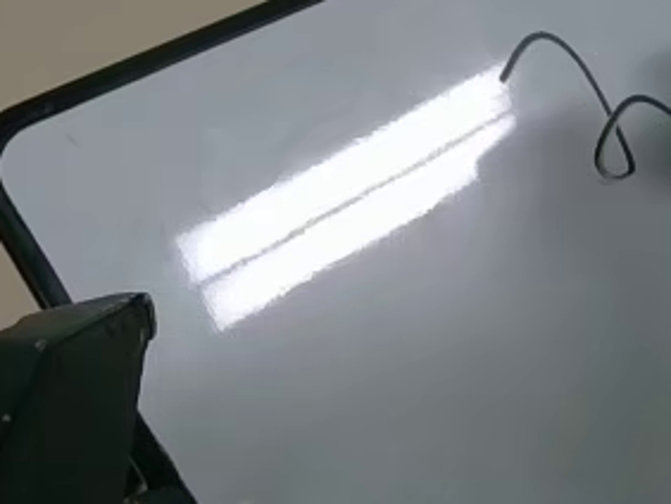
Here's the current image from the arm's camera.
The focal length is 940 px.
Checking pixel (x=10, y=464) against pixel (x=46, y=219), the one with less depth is pixel (x=10, y=464).
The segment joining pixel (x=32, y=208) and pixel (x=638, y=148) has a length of 13.7 centimeters.
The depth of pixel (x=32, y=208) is 17.6 centimeters.
